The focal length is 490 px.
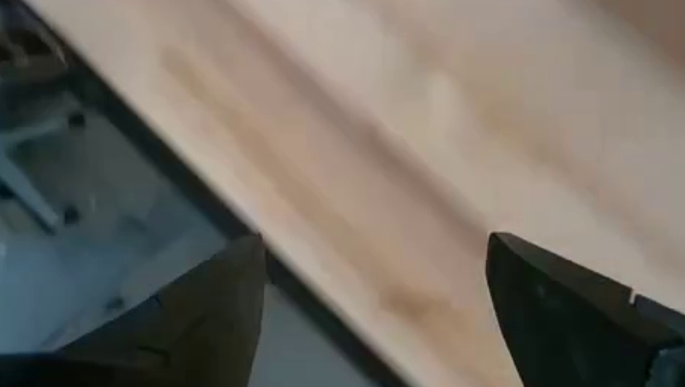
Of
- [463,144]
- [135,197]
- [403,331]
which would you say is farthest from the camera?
[135,197]

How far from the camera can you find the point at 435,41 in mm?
205

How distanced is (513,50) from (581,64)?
0.084 feet

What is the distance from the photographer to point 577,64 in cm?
18.5

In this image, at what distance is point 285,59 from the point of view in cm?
23.8

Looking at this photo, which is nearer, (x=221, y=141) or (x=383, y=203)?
(x=383, y=203)

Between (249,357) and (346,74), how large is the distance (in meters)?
0.160

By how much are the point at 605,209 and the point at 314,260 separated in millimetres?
146

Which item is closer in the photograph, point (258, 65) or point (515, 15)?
point (515, 15)

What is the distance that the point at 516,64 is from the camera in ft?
0.636

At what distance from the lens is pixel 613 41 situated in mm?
177

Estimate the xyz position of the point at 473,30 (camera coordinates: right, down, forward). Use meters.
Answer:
(0.053, -0.066, 0.197)

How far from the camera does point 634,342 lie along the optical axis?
0.063 m

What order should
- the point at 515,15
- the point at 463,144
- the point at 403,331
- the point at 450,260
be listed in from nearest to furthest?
the point at 515,15 < the point at 463,144 < the point at 450,260 < the point at 403,331

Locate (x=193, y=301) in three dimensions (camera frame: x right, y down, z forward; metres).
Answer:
(-0.022, 0.016, 0.074)

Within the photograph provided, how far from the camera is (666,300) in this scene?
20.0 centimetres

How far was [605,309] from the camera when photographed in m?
0.071

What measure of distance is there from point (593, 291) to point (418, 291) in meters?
0.175

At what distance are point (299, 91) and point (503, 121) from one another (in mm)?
98

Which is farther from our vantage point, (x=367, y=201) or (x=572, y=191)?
(x=367, y=201)

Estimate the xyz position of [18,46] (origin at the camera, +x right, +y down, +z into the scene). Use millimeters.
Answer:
(-192, -87, 285)

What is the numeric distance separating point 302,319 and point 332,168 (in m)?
0.098

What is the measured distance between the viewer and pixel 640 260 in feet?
0.654
